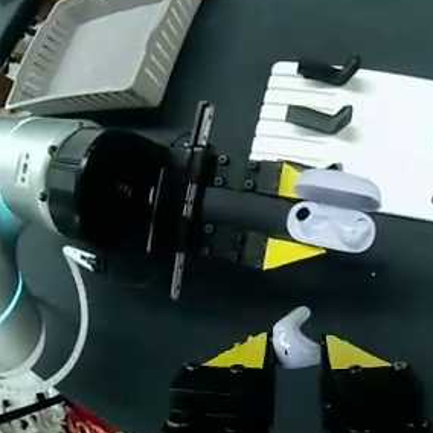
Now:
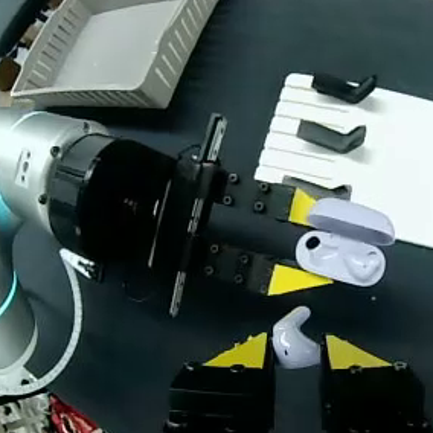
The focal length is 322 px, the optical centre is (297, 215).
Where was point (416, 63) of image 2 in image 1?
[399, 42]
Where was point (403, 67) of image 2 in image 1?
[387, 49]
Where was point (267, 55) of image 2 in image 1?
[253, 47]
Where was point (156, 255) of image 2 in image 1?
[153, 239]
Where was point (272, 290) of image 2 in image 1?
[267, 264]
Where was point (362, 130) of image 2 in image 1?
[348, 110]
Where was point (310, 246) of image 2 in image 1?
[300, 217]
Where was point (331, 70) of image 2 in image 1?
[316, 56]
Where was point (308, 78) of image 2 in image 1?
[294, 65]
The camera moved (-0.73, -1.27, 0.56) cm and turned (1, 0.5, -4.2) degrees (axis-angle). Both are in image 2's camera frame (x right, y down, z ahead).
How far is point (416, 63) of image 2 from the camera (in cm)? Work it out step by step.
Same point in image 1: (399, 42)
Lens distortion: too large to triangulate
Depth by eye ≈ 34.3 cm
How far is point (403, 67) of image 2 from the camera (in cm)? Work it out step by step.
Same point in image 1: (387, 49)
Lens distortion: too large to triangulate
Depth by eye ≈ 34.4 cm
